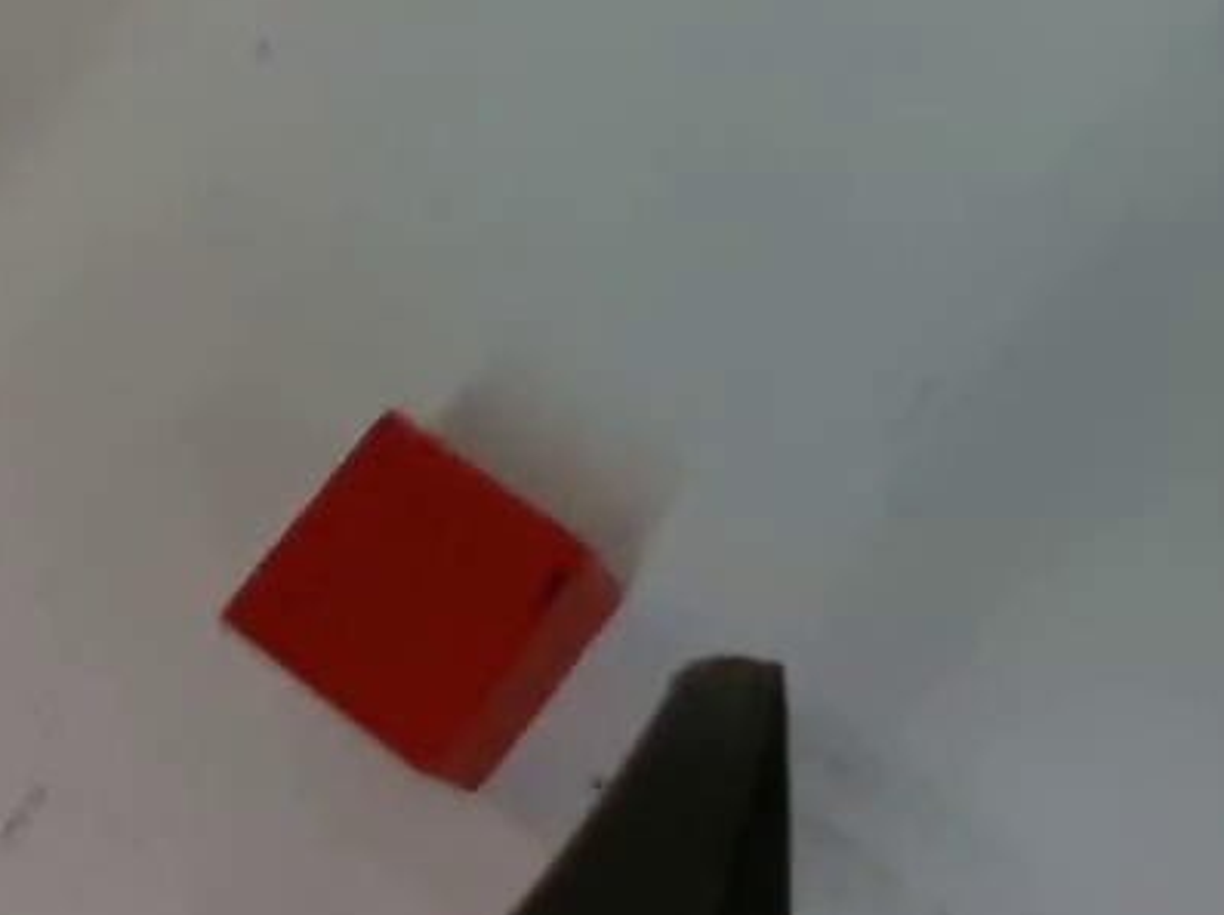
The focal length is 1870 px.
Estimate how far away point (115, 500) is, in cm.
39.2
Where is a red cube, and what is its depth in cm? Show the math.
Position in the image: (423, 593)
Endpoints: (310, 509), (548, 694)
Span in the image = √((548 − 310)² + (694 − 509)²) = 301 px
Actual span ≈ 5.9 cm
Distance = focal length × actual span / span in the image = 1870 × 5.9 / 301 = 36.7 cm
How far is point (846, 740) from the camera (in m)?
0.376
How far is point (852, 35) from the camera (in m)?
0.432
